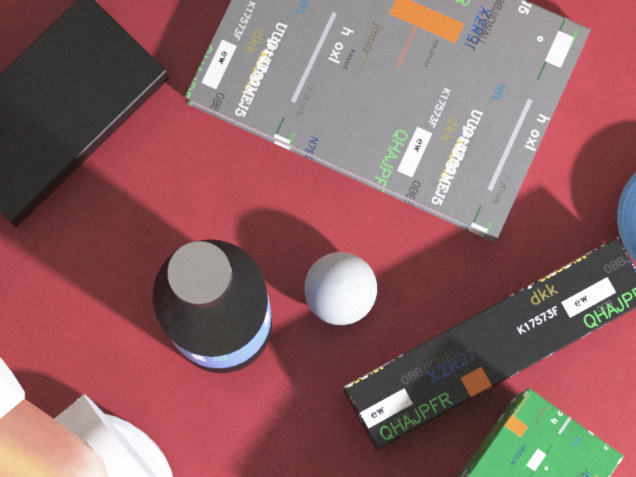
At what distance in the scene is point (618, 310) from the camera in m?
1.062

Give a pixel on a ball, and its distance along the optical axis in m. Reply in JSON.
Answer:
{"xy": [340, 288], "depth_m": 1.059}

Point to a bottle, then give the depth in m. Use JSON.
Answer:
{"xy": [214, 305], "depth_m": 0.890}

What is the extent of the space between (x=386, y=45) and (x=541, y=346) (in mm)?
204

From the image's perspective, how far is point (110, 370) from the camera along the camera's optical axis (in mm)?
1094

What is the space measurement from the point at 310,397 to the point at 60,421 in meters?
0.179

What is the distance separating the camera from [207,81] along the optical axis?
3.612 ft

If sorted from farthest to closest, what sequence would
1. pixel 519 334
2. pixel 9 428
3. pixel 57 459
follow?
pixel 519 334, pixel 57 459, pixel 9 428

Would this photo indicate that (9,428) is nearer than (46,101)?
Yes

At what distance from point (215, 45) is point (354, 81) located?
3.42 inches

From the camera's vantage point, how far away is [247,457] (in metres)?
1.086

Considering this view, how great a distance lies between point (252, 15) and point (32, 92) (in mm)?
139

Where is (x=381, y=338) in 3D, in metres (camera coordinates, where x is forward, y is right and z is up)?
(1.097, 0.038, -0.060)

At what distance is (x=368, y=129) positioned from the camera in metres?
1.097

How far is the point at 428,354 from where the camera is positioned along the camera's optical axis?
1.058 metres

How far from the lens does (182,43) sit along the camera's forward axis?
112.4 cm

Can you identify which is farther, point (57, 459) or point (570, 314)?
point (570, 314)

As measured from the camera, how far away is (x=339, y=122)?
109.8 cm

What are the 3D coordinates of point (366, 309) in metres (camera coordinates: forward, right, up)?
(1.070, 0.028, -0.041)
